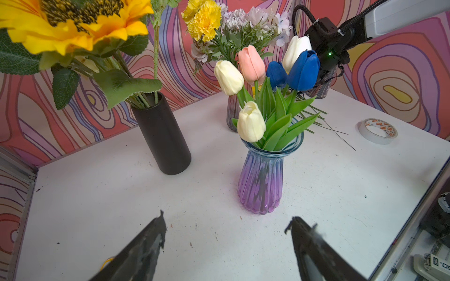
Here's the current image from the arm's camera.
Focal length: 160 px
<question>If the black vase at pixel (157, 121) were moved halfway toward the purple vase at pixel (260, 190), would it then be left of the purple vase at pixel (260, 190) in the camera's view?</question>
<answer>yes</answer>
<question>Sweeping the gripper from the image's left edge toward its right edge, which object does it meet first, the black vase at pixel (157, 121) or the purple vase at pixel (260, 190)?</question>
<answer>the black vase</answer>
<question>If y increases upward from the bottom of the image, is the y of the purple vase at pixel (260, 190) minus the y of the black vase at pixel (157, 121) positive or negative?</question>
<answer>negative</answer>
